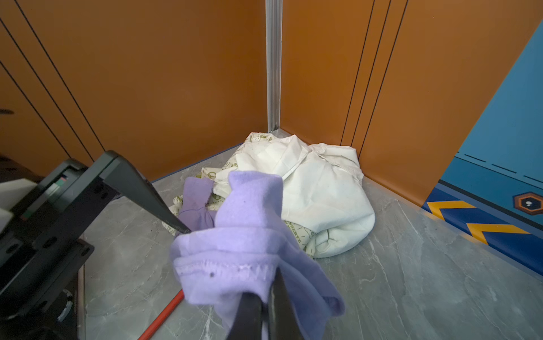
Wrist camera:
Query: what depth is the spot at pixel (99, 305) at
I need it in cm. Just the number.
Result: 35.4
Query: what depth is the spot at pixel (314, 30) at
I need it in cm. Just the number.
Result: 59.2
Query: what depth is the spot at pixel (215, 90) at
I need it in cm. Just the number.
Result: 67.0
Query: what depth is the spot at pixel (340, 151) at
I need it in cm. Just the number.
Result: 60.5
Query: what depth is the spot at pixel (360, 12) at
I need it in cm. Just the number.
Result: 48.1
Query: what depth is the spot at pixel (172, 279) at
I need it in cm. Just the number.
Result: 38.6
